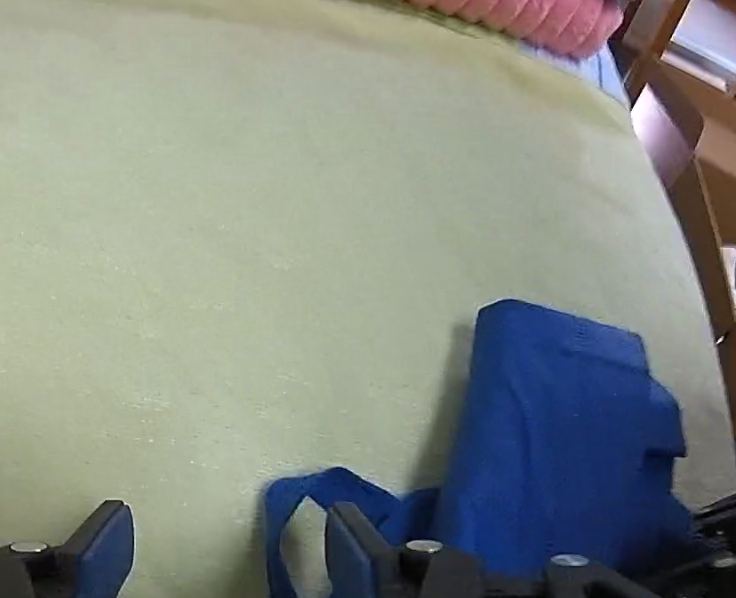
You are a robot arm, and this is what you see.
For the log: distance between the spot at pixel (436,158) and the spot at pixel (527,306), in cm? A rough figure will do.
11cm
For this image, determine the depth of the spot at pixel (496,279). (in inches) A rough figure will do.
11in
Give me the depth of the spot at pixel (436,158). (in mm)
311mm
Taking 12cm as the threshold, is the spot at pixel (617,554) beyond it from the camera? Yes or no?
Yes
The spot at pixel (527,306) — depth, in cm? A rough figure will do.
23cm
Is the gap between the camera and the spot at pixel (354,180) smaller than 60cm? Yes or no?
Yes
